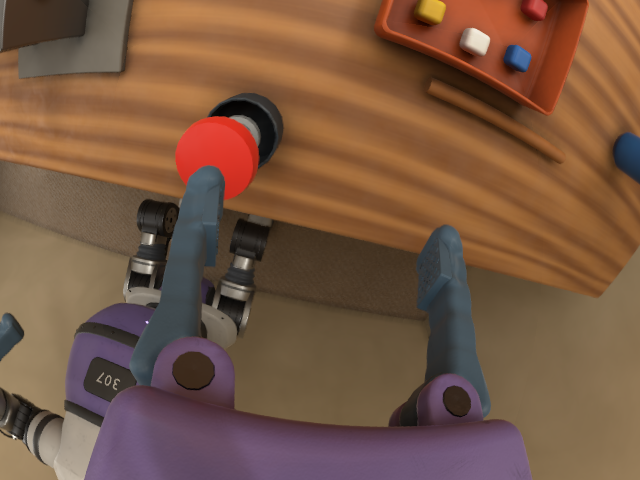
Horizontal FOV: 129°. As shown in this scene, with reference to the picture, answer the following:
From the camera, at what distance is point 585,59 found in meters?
0.193

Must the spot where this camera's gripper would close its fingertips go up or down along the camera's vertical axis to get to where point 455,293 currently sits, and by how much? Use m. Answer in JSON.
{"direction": "down", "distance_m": 0.031}

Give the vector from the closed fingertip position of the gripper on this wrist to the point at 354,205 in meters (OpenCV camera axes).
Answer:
(0.038, -0.032, 0.211)

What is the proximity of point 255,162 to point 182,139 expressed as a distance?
0.200 feet

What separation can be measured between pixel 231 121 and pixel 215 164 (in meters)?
0.035

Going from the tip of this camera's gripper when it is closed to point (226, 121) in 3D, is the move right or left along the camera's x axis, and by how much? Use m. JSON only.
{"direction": "left", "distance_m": 0.073}

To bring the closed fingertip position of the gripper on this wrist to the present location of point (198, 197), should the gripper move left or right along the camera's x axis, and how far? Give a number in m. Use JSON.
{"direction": "left", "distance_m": 0.052}

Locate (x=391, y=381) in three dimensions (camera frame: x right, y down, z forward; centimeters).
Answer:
(36.2, 71.6, 128.4)

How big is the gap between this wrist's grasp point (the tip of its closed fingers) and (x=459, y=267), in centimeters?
6.5

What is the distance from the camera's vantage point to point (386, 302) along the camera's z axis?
1568mm

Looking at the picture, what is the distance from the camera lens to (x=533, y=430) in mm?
641

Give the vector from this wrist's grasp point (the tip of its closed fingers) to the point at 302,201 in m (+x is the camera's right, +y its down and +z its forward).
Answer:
(-0.026, -0.037, 0.211)

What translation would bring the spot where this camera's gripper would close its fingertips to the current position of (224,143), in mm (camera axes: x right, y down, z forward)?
(-74, -60, 55)

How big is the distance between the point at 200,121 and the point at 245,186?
63mm

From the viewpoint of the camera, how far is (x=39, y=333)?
0.862m

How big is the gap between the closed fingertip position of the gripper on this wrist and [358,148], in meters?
0.194

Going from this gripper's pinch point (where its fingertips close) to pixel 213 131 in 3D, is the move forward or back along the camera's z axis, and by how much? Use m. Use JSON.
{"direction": "forward", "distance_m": 0.051}

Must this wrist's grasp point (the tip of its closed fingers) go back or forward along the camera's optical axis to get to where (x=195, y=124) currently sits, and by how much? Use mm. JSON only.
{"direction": "forward", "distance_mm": 51}

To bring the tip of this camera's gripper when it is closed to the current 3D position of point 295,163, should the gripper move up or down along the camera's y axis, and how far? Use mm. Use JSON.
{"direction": "up", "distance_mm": 77}

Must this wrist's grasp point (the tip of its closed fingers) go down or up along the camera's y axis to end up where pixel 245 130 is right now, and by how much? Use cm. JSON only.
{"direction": "up", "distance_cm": 7.2}
